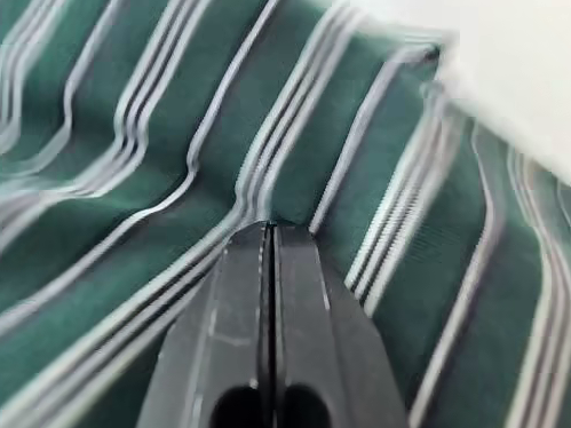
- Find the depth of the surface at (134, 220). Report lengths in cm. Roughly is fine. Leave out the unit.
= 9
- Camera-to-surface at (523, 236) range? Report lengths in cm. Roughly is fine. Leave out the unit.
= 9
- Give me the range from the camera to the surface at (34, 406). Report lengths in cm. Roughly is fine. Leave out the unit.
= 6
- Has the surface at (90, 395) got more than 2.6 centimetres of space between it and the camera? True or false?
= true
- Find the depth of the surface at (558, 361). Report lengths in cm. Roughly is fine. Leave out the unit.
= 8
